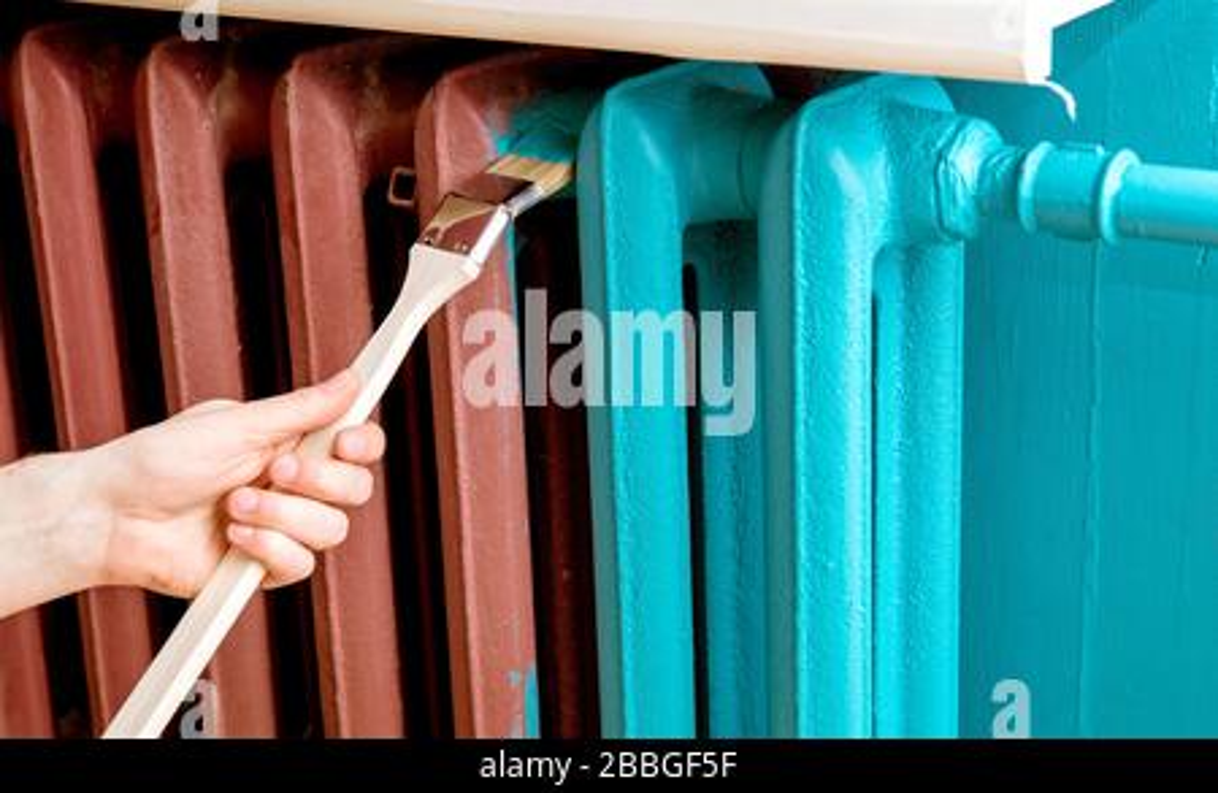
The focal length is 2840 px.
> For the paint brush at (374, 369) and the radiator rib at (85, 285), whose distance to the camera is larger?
The radiator rib is the more distant one.
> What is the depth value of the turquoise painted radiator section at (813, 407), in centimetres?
It's roughly 111.3 cm from the lens.
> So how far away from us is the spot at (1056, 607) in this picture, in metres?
I'd say 1.212 m.
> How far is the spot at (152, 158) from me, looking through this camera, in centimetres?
I'd say 123.0 cm.
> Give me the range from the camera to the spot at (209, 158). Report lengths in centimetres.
Maybe 123.4 cm.
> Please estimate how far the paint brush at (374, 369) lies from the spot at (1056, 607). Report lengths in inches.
Best guess: 12.6 in.
